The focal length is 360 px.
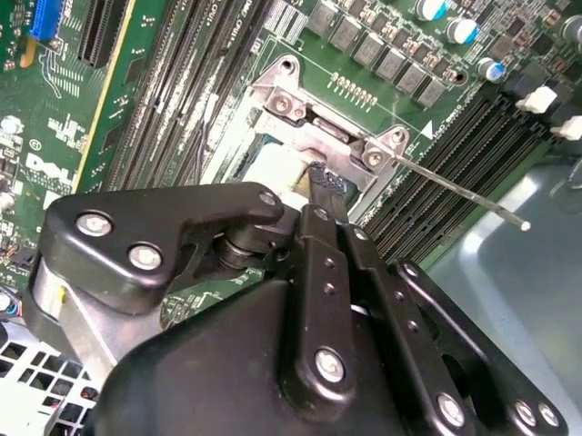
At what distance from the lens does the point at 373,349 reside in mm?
83

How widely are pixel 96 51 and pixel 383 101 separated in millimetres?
112

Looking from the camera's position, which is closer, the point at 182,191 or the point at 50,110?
the point at 182,191

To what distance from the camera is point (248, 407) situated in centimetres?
5.6

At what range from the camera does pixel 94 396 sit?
0.804 feet

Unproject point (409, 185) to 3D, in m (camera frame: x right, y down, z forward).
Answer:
(0.055, -0.014, 0.165)

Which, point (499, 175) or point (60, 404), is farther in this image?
point (60, 404)

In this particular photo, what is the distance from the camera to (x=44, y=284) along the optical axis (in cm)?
7.2

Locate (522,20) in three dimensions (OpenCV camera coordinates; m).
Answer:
(0.087, -0.073, 0.133)

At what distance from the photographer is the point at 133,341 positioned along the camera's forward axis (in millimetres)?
65

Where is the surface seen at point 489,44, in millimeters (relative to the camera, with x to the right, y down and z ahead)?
(77, -66, 137)

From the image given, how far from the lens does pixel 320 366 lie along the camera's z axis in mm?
61

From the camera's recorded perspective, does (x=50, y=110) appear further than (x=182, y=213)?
Yes

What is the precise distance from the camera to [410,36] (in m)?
0.14

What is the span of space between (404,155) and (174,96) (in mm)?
102

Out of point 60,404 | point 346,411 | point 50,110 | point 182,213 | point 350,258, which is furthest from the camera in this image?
point 60,404

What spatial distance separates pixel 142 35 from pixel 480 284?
17.2cm

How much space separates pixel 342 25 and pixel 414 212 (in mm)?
91

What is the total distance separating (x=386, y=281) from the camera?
0.329 feet

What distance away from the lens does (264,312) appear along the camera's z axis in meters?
0.08

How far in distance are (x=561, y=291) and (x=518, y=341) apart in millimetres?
25

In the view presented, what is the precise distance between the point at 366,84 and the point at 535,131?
0.228 ft

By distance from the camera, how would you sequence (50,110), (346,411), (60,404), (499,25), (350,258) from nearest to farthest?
(346,411) < (350,258) < (499,25) < (50,110) < (60,404)
